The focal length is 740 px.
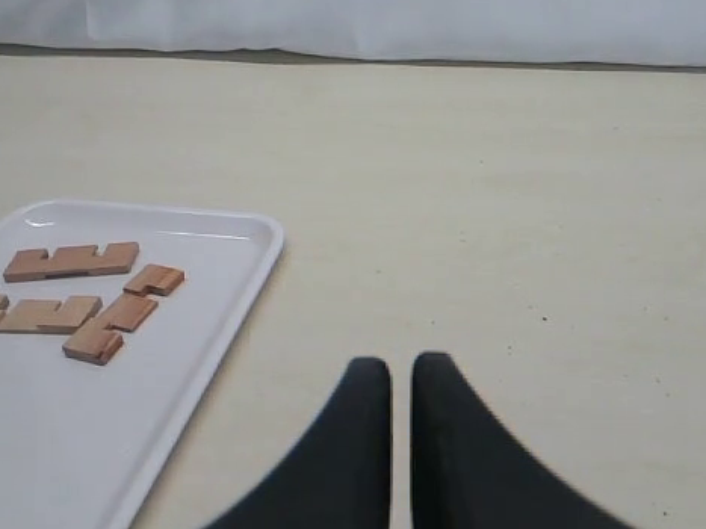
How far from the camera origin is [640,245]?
1.443 ft

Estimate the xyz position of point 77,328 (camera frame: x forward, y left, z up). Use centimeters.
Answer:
(41.5, 15.0, -3.5)

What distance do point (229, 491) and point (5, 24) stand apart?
608mm

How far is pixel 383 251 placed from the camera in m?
0.46

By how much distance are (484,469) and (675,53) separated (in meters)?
0.62

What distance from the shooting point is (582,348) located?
1.240 ft

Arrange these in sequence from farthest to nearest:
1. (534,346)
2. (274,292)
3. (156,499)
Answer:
1. (274,292)
2. (534,346)
3. (156,499)

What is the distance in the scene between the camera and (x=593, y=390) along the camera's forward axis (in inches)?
14.02

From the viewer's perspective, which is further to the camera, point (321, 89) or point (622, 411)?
point (321, 89)

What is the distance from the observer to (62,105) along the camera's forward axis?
0.66 meters

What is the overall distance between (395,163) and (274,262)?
0.457ft

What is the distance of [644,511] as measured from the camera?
304mm

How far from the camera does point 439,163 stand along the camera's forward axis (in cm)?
53.2

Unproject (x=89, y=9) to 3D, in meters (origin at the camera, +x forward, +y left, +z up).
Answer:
(0.711, 0.250, 0.242)

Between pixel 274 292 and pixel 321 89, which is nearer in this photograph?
pixel 274 292

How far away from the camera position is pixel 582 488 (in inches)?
12.40

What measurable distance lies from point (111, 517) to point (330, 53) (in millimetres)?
478
